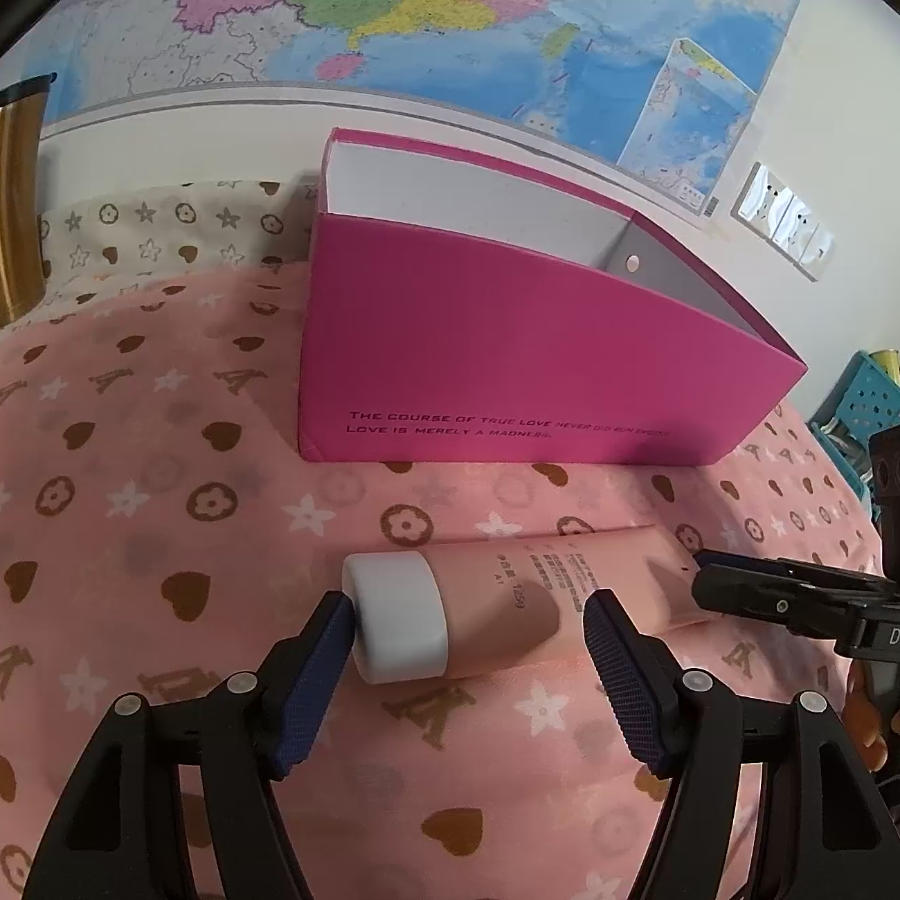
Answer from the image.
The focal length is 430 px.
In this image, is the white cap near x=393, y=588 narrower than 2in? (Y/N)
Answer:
Y
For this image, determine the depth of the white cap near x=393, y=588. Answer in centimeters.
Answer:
11.6cm
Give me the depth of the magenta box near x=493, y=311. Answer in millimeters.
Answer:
135mm
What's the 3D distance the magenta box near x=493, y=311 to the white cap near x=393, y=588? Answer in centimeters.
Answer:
9.5cm
